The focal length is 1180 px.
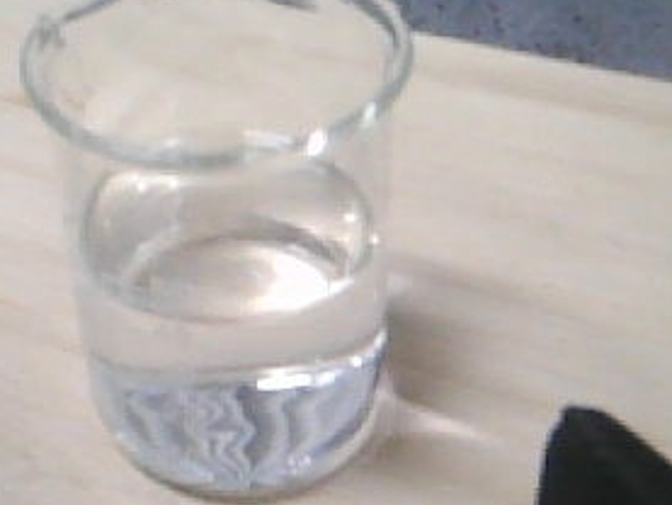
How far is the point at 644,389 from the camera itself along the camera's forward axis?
0.181m

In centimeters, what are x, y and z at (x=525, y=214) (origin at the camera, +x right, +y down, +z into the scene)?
(3.3, -0.7, 21.4)

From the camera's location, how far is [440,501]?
0.165m

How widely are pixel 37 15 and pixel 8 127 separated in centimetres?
4.5

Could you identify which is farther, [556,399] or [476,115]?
[476,115]

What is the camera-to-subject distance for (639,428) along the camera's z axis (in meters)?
0.175

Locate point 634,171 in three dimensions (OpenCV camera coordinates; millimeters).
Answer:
(55, -15, 224)

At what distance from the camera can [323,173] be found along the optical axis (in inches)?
5.84

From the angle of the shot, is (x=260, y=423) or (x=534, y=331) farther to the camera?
(x=534, y=331)

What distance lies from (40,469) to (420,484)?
53 mm

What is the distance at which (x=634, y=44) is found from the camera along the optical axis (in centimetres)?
29.6

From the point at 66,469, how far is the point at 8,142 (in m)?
0.086

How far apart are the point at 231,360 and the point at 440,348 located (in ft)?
0.146

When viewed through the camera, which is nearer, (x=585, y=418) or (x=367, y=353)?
(x=585, y=418)

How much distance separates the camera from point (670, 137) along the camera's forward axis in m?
0.232

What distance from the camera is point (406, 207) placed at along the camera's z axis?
21.5 cm

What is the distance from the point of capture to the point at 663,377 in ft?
0.600
